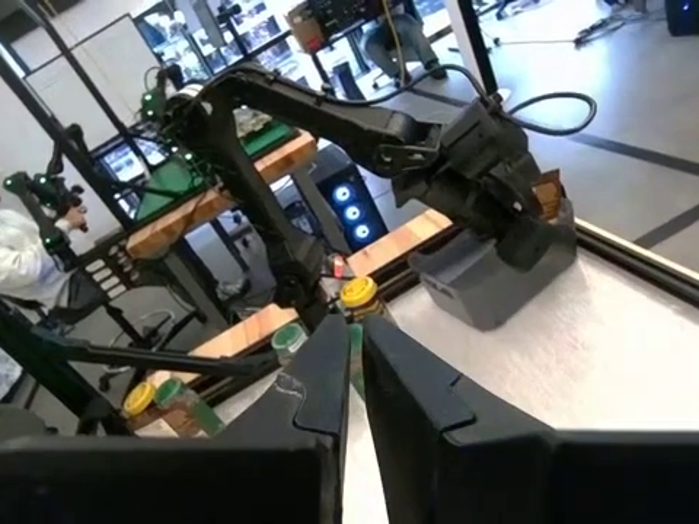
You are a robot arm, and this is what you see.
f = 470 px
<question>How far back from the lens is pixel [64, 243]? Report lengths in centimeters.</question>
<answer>183.4</answer>
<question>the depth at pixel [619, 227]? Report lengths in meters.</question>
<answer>1.943</answer>
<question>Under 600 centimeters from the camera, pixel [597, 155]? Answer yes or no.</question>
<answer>yes</answer>
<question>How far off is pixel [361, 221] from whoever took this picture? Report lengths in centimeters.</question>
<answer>247.5</answer>
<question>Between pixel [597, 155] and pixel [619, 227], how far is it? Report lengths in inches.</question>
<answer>25.9</answer>
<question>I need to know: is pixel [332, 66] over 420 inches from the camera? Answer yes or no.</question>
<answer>no</answer>
